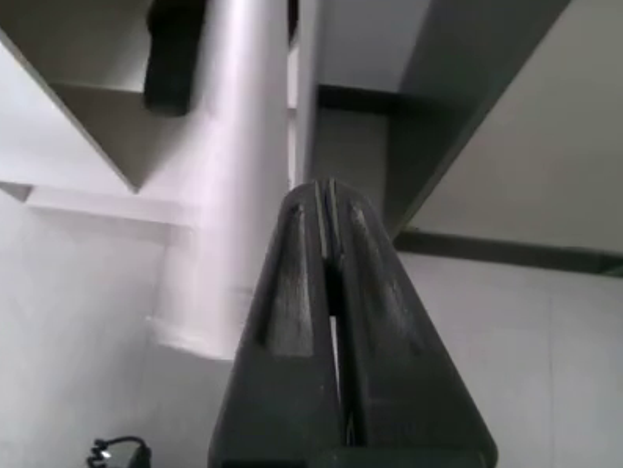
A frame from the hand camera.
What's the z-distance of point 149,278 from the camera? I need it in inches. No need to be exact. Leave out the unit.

40

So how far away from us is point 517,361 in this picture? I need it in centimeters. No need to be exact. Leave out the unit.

103

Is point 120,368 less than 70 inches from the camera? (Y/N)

Y

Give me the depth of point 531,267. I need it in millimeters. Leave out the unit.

1061

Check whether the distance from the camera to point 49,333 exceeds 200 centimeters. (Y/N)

N

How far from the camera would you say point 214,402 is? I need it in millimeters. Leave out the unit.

988

